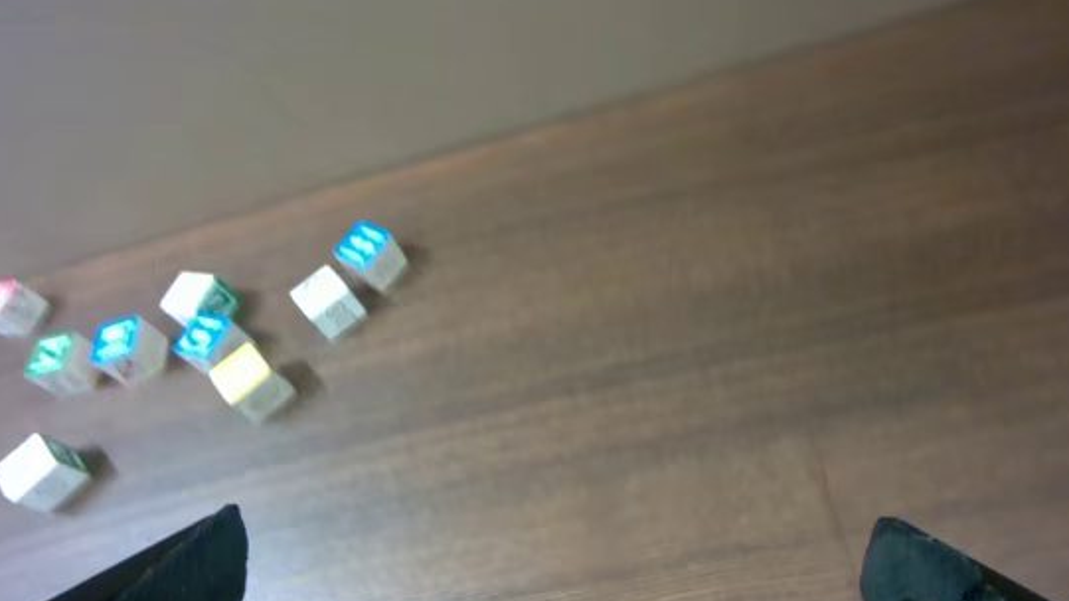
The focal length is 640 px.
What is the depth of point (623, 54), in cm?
46.6
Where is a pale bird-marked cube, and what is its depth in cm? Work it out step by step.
Location: (40, 473)
Edge pixels: (19, 447), (64, 502)
Apparent size = √((64 − 19)² + (502 − 447)²) = 71 px
Actual size ≈ 4.2 cm
Depth = focal length × actual size / apparent size = 640 × 4.2 / 71 = 37.9 cm
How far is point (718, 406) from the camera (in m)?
0.338
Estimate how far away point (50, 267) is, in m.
0.526
